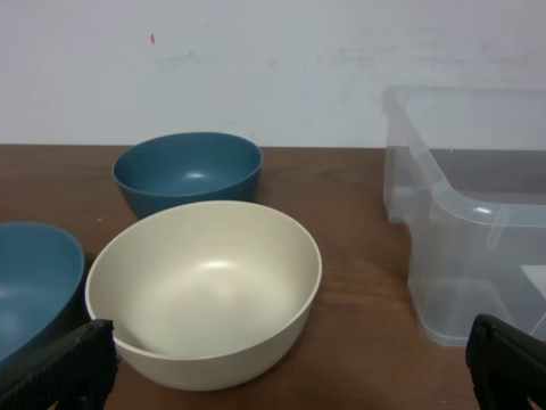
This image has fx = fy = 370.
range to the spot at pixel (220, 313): 31.2 centimetres
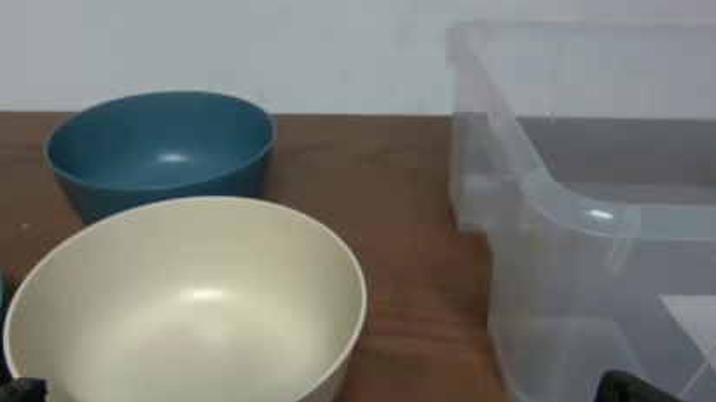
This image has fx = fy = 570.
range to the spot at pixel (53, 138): 38.7 centimetres
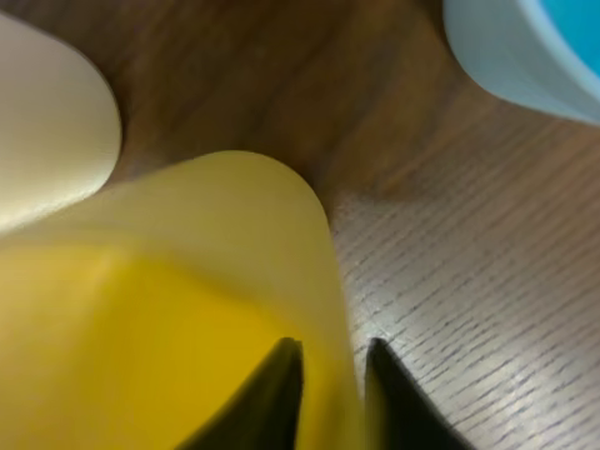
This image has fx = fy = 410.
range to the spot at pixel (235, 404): 6.9 centimetres
